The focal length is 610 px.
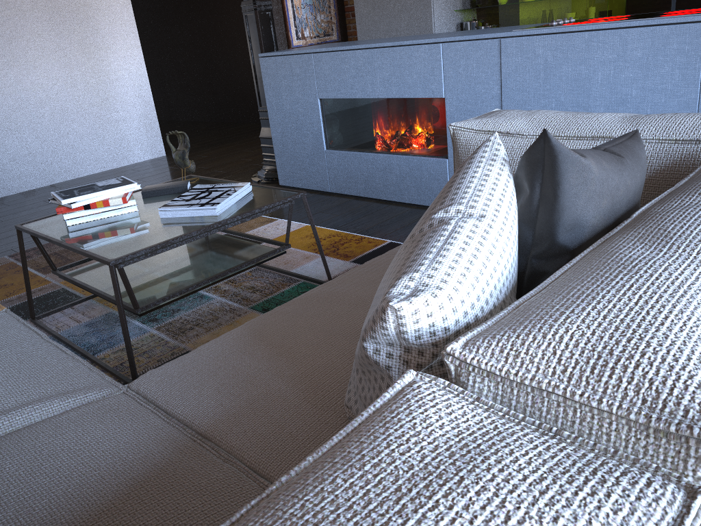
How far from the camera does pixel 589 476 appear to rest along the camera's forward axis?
1.36ft

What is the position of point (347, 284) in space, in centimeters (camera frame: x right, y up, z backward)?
(-1, -4, -144)

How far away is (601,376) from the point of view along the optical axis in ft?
1.68

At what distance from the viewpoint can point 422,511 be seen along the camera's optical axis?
0.39 m

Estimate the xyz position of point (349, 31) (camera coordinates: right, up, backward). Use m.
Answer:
(-0.01, 2.73, -7.05)

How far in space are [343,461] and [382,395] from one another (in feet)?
0.32

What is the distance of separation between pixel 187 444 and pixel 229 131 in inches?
238

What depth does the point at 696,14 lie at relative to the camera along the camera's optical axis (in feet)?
7.01

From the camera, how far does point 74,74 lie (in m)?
4.98

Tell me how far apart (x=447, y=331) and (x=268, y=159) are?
148 inches

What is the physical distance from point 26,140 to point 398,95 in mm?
3300

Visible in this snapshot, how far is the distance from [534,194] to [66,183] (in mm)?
4897

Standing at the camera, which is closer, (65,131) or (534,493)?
(534,493)

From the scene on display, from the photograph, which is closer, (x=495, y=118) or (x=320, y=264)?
(x=495, y=118)

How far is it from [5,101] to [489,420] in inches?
204

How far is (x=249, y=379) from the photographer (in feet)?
3.56

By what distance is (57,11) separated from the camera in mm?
4810

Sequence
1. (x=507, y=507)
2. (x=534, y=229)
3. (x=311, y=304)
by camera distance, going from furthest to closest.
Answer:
1. (x=311, y=304)
2. (x=534, y=229)
3. (x=507, y=507)

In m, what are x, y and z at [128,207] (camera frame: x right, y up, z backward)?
(-0.80, 0.22, -2.20)

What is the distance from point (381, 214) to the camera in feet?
10.6

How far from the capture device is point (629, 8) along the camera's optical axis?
495 cm

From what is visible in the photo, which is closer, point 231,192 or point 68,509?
point 68,509

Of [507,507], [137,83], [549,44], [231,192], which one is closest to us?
[507,507]
